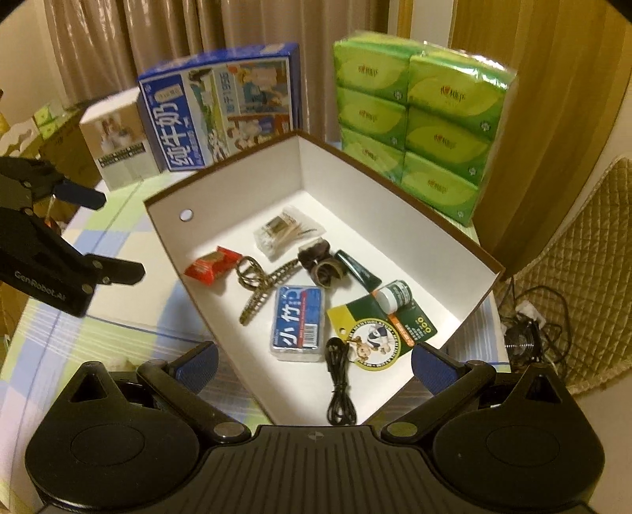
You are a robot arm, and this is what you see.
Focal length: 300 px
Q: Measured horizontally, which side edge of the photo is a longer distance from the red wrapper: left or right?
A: right
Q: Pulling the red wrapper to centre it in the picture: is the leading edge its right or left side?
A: right
